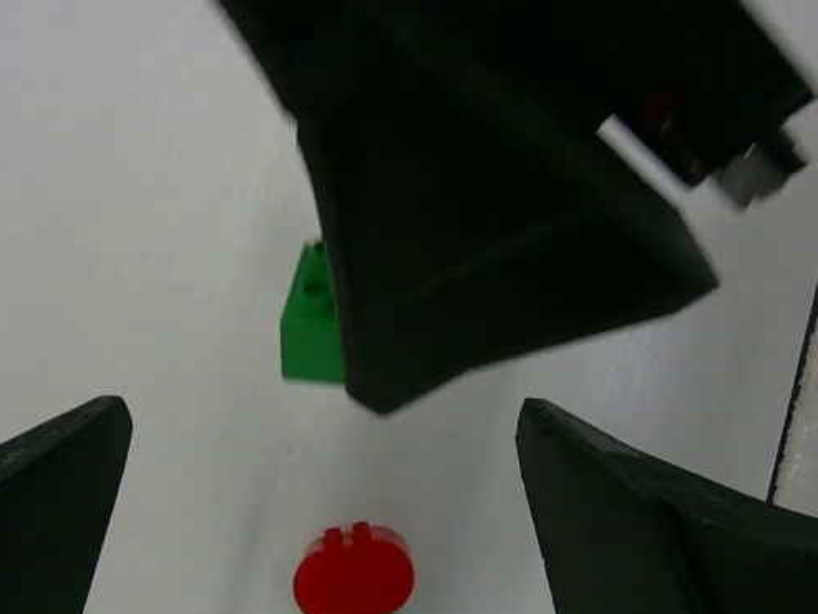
A shout from the camera bounces off each object. Which of the red rounded lego seen at (357, 573) or the green lego seen at (312, 357) sends its echo back slower?
The red rounded lego
If you swept your eyes down from the top edge of the picture, which of the red rounded lego seen at (357, 573) or the green lego seen at (312, 357) would you come to first?
The green lego
